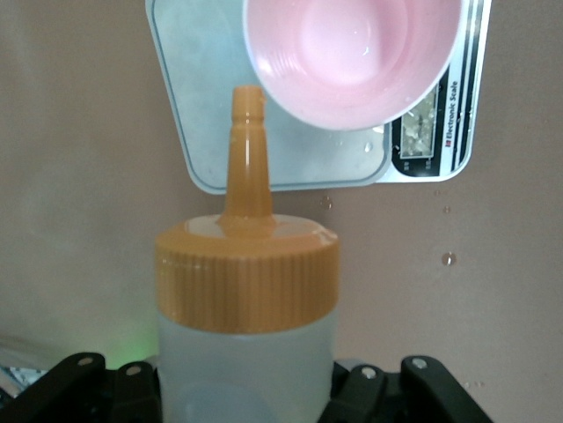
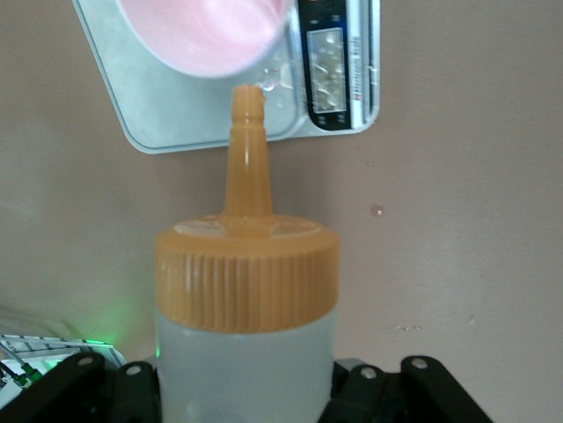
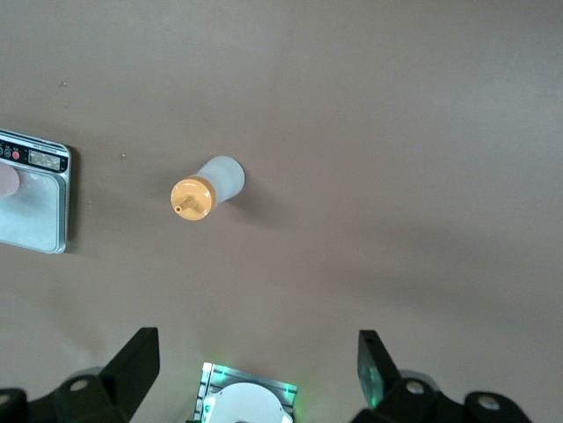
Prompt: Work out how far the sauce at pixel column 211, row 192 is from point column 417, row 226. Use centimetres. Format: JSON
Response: {"result_cm": 34.9}

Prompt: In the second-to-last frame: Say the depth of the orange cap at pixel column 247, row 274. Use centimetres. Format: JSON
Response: {"result_cm": 10.9}

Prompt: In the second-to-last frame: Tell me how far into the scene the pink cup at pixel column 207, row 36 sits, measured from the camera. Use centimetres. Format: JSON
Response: {"result_cm": 19.6}

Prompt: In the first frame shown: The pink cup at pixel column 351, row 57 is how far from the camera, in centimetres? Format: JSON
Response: {"result_cm": 19.2}

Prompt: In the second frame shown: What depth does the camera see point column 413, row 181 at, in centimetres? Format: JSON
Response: {"result_cm": 28.8}

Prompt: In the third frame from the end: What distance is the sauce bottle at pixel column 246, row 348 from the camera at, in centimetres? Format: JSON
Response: {"result_cm": 8.6}

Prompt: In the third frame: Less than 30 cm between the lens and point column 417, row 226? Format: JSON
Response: {"result": false}

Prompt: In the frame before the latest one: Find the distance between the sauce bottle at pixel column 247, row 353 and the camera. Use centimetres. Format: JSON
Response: {"result_cm": 10.3}

